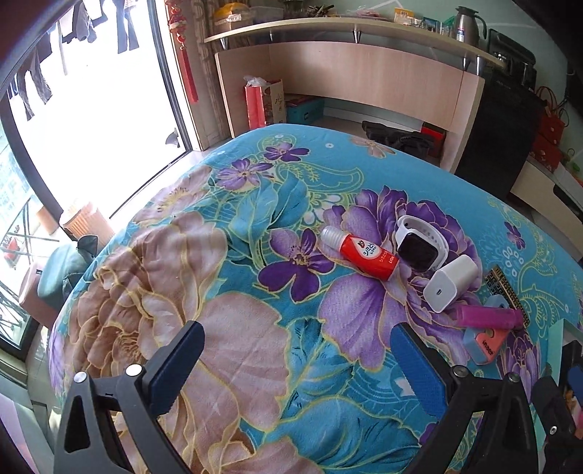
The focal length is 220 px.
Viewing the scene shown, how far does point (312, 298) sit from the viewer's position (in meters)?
0.184

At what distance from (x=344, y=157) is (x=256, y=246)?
0.650 feet

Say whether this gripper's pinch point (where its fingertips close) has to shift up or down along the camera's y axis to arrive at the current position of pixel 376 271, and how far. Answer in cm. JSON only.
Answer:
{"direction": "up", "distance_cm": 2.3}

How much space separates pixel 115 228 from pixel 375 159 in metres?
1.285

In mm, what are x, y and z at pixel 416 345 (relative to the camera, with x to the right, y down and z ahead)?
(54, 40, 84)

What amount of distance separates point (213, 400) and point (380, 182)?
0.984 feet

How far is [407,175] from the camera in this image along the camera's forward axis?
0.276 m

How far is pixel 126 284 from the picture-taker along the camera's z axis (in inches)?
7.07

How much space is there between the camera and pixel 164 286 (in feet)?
0.606

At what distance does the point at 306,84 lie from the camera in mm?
1132

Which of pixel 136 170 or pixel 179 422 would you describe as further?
pixel 136 170

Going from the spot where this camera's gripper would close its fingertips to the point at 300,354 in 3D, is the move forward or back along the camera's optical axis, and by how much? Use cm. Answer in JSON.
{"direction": "forward", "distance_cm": 2.5}

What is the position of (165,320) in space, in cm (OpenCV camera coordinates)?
(-11.5, 5.6, 16.8)

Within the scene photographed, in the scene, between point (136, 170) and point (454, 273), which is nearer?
point (454, 273)

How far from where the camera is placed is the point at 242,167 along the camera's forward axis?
29.0 cm

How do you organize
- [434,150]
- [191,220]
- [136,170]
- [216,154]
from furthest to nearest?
1. [136,170]
2. [434,150]
3. [216,154]
4. [191,220]

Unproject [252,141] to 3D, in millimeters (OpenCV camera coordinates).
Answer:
(-74, -200, 345)

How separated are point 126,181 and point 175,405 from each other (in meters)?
1.601

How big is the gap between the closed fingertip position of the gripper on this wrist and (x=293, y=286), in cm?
6.1

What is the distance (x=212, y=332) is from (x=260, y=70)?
1.531 m

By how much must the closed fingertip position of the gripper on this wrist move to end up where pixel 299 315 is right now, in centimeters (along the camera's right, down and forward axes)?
(0.3, 1.2, 4.5)

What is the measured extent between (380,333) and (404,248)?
8.6 cm

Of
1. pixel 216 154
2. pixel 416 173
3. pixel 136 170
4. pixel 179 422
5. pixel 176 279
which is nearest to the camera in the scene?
pixel 179 422

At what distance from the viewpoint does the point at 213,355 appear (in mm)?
154

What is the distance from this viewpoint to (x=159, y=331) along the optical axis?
0.162 meters

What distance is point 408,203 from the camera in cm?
24.4

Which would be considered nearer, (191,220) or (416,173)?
(191,220)
